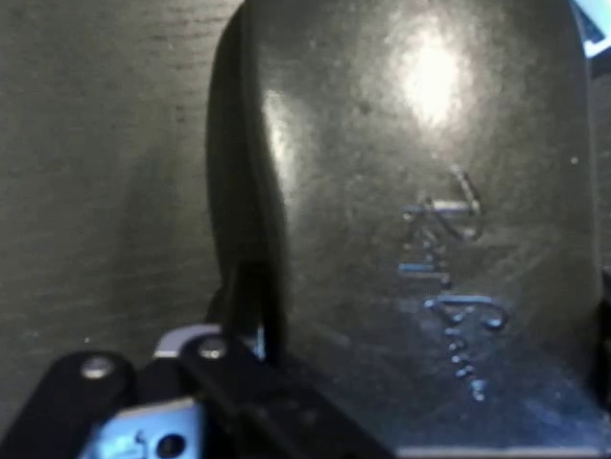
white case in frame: 0.
